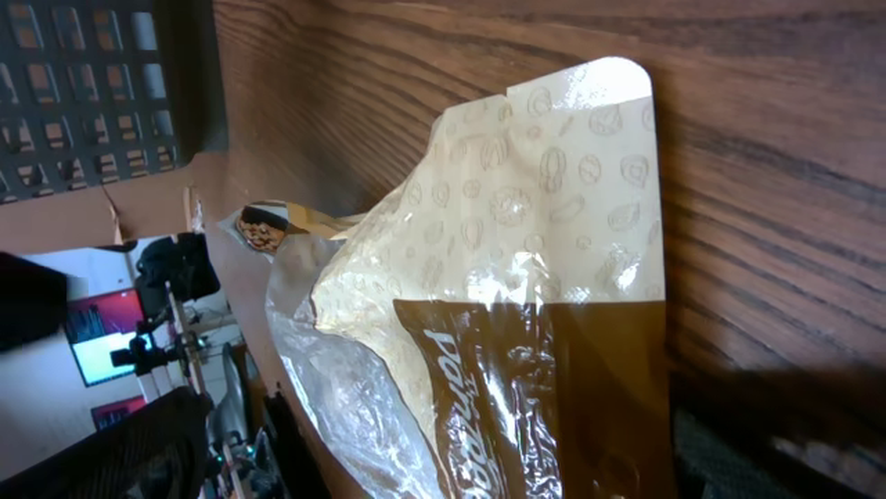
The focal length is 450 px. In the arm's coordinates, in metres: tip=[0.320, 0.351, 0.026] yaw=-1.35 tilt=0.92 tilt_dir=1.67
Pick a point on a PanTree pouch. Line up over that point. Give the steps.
PanTree pouch: at (490, 284)
Going straight down, the gripper lands at: (480, 390)
Gap right in the picture ≈ 0.000 m
Gap up in the picture ≈ 0.026 m
Picture right, in the arm's axes = (cos(yaw), sin(yaw)) = (cos(-1.35), sin(-1.35)) = (0.219, -0.976)
Picture up, in the arm's axes = (-sin(yaw), cos(yaw)) = (0.976, 0.219)
Move = gap right * picture right + gap up * picture up = 0.000 * (0.219, -0.976) + 0.026 * (0.976, 0.219) = (0.025, 0.006) m
Goal = tip + move = (0.320, 0.351) + (0.025, 0.006) = (0.345, 0.357) m
Distance to move = sqrt(0.025^2 + 0.006^2) = 0.026 m
Lined up before the move (within 0.02 m)? 0.026 >= 0.02, so no
